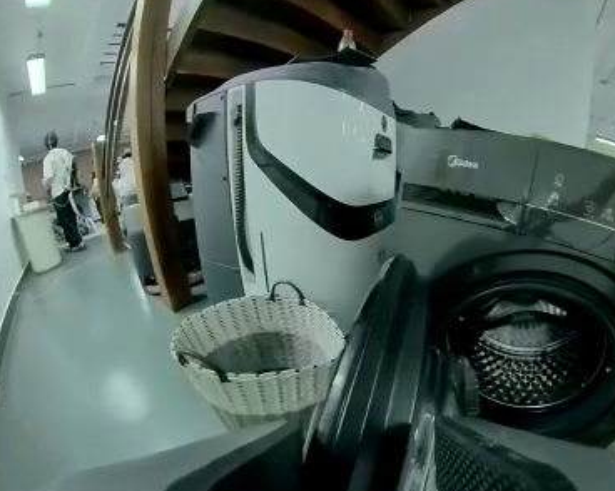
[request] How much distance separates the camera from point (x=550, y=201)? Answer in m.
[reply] 0.252 metres
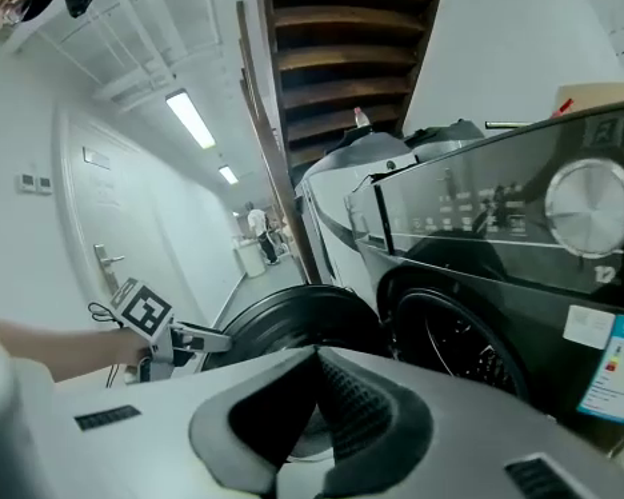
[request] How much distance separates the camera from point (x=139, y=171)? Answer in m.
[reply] 1.596 metres
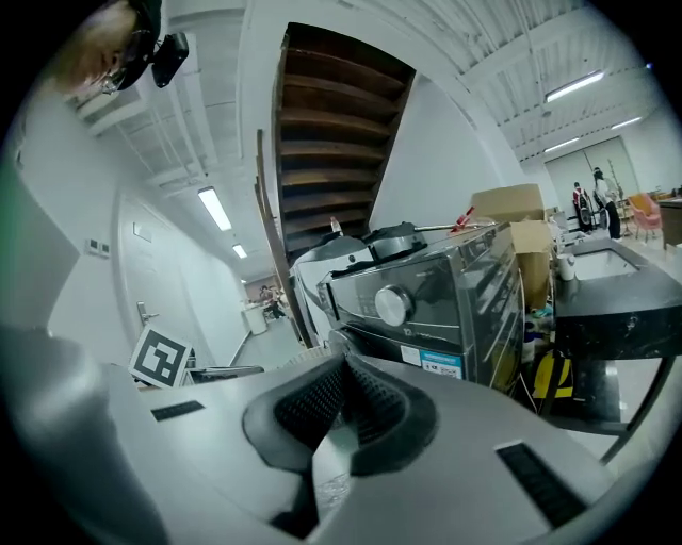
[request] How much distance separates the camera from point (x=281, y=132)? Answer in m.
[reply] 1.062 metres
